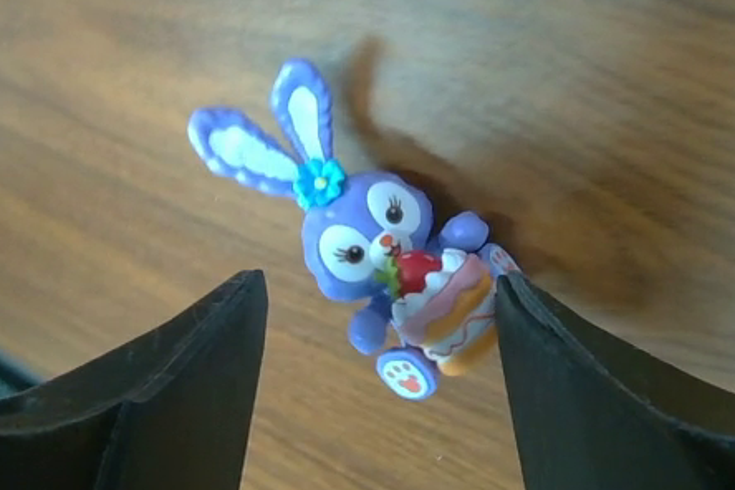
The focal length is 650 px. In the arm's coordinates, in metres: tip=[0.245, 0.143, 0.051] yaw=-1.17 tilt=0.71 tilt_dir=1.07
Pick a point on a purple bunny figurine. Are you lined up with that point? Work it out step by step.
Purple bunny figurine: at (368, 216)
Going straight down, the gripper lands at: (403, 257)
Error right in the picture ~ -0.010 m
Error up in the picture ~ 0.009 m
Picture right, in the arm's axes = (cos(yaw), sin(yaw)) = (cos(-1.17), sin(-1.17)) = (0.390, -0.921)
Picture up, in the arm's axes = (-sin(yaw), cos(yaw)) = (0.921, 0.390)
Move = error right * picture right + error up * picture up = -0.010 * (0.390, -0.921) + 0.009 * (0.921, 0.390) = (0.004, 0.013) m
Goal = tip + move = (0.245, 0.143) + (0.004, 0.013) = (0.249, 0.156) m
Length of the move = sqrt(0.004**2 + 0.013**2) = 0.014 m
Lined up (within 0.02 m)? 0.014 < 0.02, so yes
